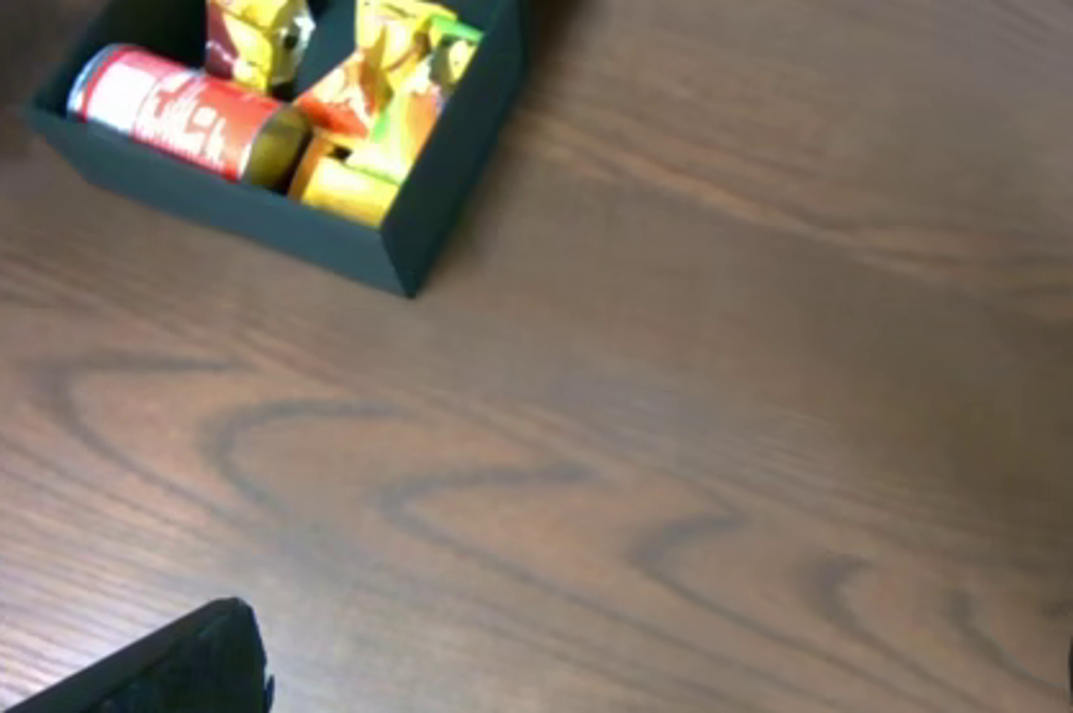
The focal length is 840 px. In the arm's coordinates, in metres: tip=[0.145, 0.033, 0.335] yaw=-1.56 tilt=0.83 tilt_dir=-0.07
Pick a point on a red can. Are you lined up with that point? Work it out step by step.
Red can: pixel (180, 111)
Going straight down, the gripper lands at: (589, 691)
Error right in the picture ≈ -0.224 m
Error up in the picture ≈ 0.273 m
Picture right, in the arm's axes = (cos(yaw), sin(yaw)) = (cos(-1.56), sin(-1.56)) = (0.011, -1.000)
Picture up, in the arm's axes = (-sin(yaw), cos(yaw)) = (1.000, 0.011)
Move = error right × picture right + error up × picture up = -0.224 × (0.011, -1.000) + 0.273 × (1.000, 0.011) = (0.271, 0.227) m
Goal = tip + move = (0.145, 0.033) + (0.271, 0.227) = (0.416, 0.260) m
Length of the move = √(0.271² + 0.227²) = 0.354 m
Lined up (within 0.02 m)? 0.354 ≥ 0.02, so no
